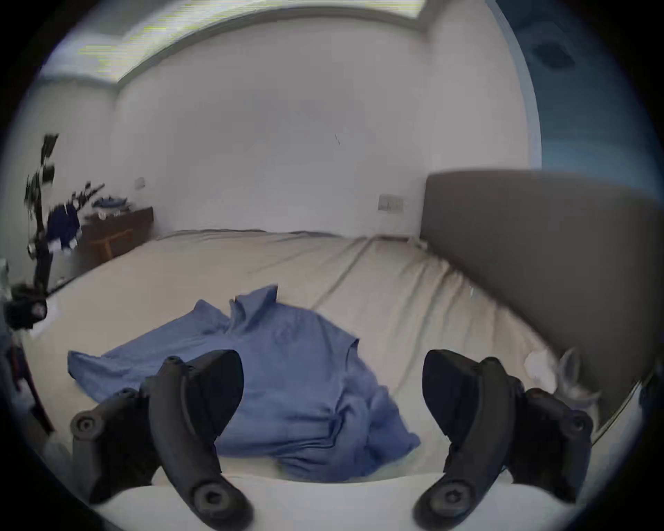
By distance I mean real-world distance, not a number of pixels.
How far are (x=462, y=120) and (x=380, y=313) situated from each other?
155.3 cm

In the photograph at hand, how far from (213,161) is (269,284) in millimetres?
1183

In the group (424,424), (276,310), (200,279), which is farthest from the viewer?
(200,279)

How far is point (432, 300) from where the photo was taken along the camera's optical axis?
1.867ft

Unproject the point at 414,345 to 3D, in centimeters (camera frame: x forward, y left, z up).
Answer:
(39.1, -18.3, -17.7)

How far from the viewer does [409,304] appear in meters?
0.547

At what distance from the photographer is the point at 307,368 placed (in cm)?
32.2

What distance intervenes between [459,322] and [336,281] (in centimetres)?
41.3

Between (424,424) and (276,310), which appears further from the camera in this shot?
(276,310)

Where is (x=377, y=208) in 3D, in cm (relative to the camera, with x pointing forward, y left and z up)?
(130.5, -31.9, 39.6)

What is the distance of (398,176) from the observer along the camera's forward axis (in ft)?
3.993

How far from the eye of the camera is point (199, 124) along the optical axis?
1.017 meters

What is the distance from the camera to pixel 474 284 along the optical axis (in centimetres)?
69.7

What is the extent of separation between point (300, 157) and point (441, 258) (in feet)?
3.569

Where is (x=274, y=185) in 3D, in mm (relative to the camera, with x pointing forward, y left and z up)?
(1242, 394, 549)

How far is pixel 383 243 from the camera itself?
1.210 m

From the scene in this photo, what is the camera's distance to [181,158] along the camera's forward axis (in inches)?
43.63

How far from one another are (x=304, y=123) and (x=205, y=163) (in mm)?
785

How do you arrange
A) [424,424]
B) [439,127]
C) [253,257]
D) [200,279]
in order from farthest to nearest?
[439,127]
[253,257]
[200,279]
[424,424]

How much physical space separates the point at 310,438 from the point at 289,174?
1349mm

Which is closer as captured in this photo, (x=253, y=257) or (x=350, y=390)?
(x=350, y=390)

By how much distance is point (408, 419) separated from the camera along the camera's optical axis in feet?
0.762

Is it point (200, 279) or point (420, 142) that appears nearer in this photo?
point (200, 279)
